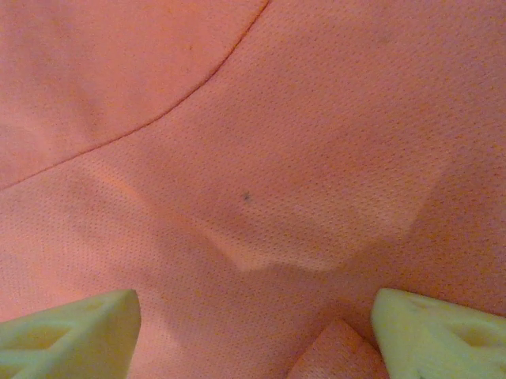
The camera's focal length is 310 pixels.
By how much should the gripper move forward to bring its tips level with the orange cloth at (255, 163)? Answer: ~1.6 centimeters
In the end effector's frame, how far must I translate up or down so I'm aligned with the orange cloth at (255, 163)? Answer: 3.9 centimeters up
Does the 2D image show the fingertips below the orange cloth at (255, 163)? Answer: yes
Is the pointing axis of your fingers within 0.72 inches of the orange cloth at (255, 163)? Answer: no
